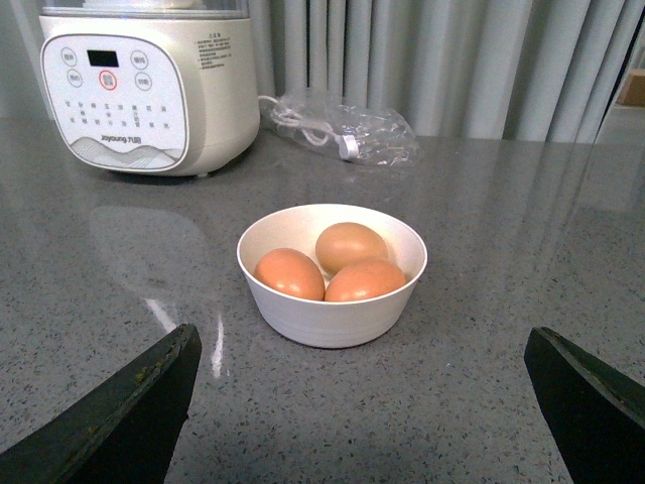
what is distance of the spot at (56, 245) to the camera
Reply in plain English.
The camera is separated from the spot at (56, 245) by 33.9 cm.
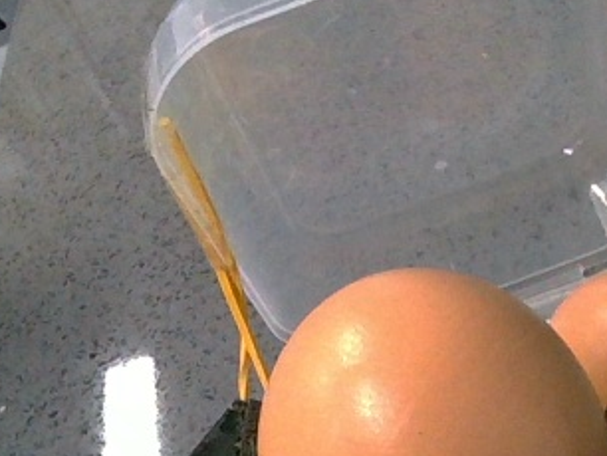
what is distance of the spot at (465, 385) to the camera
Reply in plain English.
The camera is separated from the spot at (465, 385) by 8.1 cm.
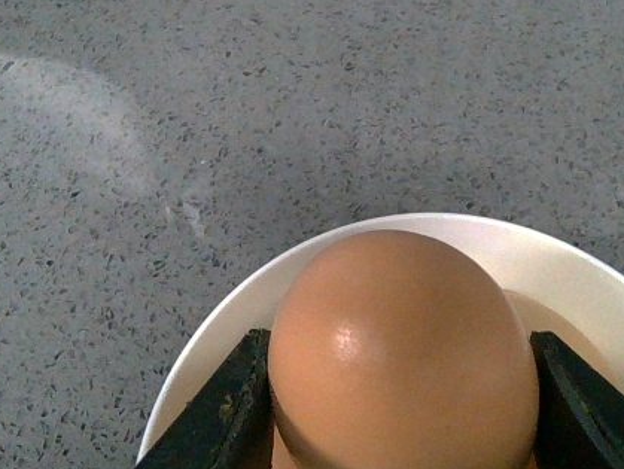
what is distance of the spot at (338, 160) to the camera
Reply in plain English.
The camera is separated from the spot at (338, 160) by 20.9 cm.
